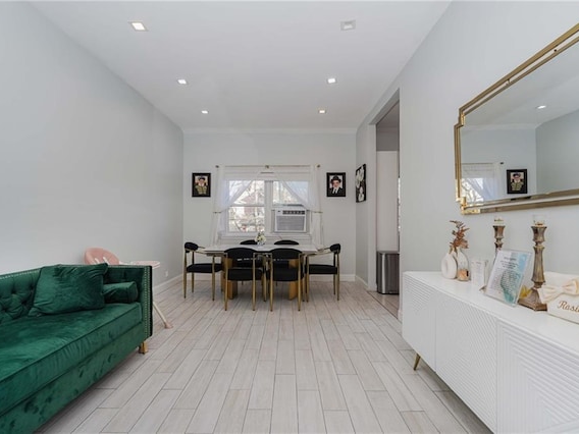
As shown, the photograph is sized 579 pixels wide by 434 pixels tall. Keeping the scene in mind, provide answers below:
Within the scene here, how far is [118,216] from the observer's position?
12.0 feet

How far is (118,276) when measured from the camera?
2.64 m

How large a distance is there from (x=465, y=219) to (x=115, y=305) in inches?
115

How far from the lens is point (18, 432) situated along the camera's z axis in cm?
137

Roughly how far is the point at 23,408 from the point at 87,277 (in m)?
1.05

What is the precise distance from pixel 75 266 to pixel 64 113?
1.54 meters

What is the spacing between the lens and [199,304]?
416cm

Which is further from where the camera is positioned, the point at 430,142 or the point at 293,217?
the point at 293,217

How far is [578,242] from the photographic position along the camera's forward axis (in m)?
1.42

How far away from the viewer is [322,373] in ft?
7.53

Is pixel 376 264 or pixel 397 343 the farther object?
pixel 376 264

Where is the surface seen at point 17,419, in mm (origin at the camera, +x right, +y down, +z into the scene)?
(-1313, 977, 1360)

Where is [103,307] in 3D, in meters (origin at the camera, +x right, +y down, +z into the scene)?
(-1.49, 0.72, 2.27)

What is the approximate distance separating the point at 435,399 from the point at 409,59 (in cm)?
331

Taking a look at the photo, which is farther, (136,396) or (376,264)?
(376,264)

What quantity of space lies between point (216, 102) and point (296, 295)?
3286mm

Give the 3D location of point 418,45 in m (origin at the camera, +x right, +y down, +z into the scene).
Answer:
(1.34, -1.78, 3.03)

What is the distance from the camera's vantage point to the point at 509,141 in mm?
1843

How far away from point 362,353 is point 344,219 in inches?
137

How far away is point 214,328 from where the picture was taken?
10.6ft

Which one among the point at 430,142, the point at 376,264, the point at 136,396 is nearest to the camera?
the point at 136,396

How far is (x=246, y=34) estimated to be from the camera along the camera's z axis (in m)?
2.80

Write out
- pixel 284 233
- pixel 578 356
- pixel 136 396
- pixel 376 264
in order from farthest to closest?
pixel 284 233 > pixel 376 264 > pixel 136 396 > pixel 578 356
